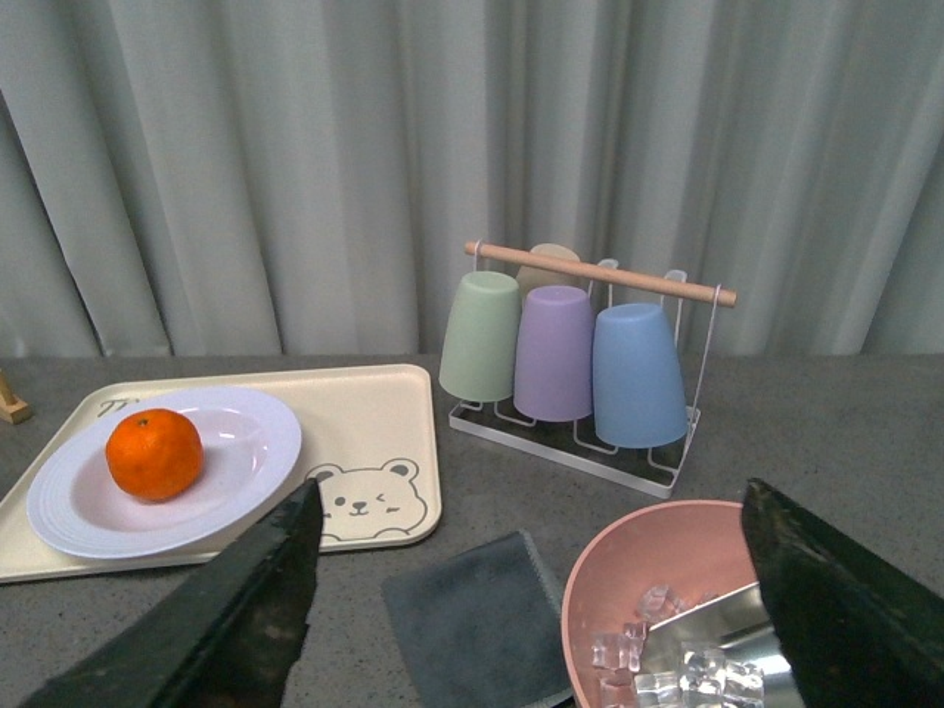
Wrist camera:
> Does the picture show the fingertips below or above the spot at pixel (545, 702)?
above
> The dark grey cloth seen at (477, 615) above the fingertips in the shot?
no
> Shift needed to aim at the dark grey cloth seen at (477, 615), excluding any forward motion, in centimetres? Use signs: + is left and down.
[+0.6, +29.2]
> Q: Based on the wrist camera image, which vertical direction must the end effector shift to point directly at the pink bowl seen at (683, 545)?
down
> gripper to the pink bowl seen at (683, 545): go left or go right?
right
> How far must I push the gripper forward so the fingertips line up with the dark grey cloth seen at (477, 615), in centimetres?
19.1
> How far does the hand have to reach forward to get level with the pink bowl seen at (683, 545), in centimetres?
19.9
